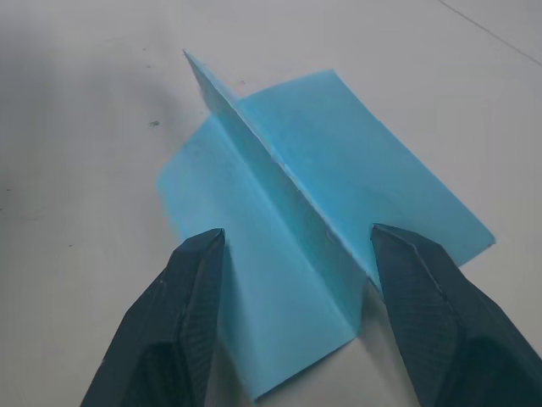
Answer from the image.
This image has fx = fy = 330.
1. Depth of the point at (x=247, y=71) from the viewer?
Somewhere near 0.172 m.
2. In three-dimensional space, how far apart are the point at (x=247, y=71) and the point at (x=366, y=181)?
Looks like 0.097 m.
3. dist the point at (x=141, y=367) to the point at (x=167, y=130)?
approx 0.114 m
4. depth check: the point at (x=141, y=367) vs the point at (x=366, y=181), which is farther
The point at (x=366, y=181) is farther.
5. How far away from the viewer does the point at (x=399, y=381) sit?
0.089 m from the camera.
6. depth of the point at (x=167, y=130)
Maybe 0.148 m.
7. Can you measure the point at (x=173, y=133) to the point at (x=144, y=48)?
Roughly 0.067 m in a straight line.
